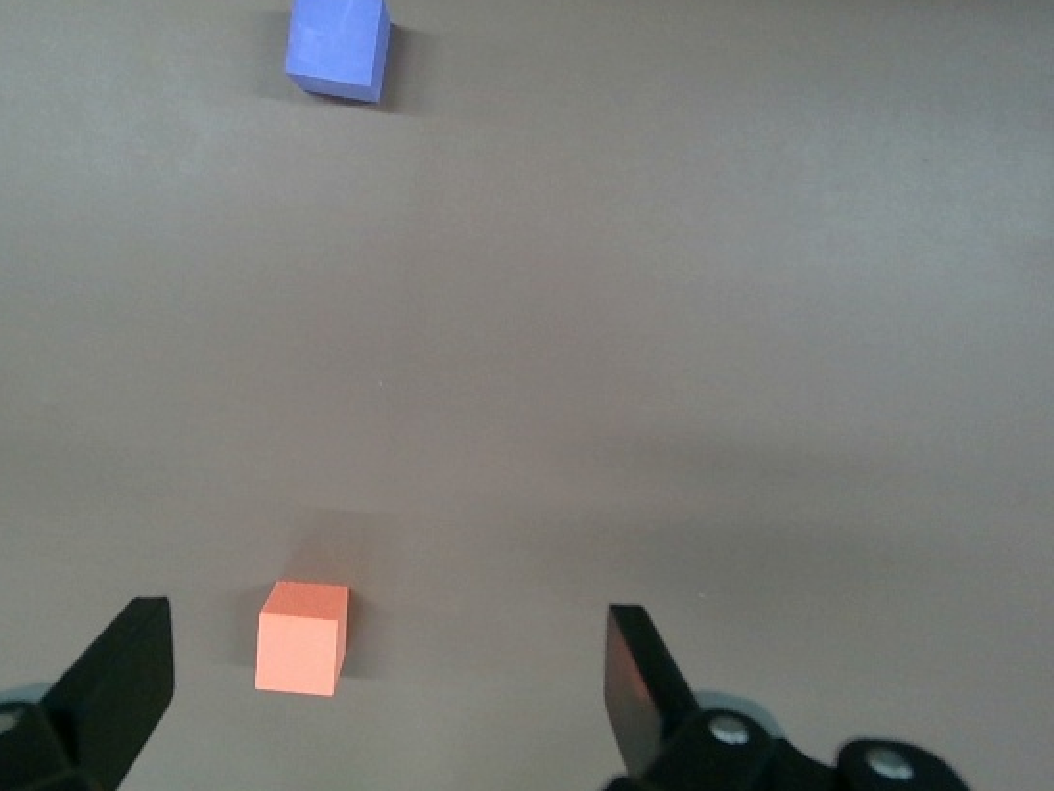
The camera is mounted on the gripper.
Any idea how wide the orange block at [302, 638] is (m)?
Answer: The orange block at [302, 638]: about 0.068 metres.
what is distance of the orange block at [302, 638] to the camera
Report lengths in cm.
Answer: That's 56.6 centimetres.
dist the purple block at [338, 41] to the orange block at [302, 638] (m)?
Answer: My estimate is 0.437 metres.
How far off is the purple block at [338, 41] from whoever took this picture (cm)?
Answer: It's 50.5 centimetres away.
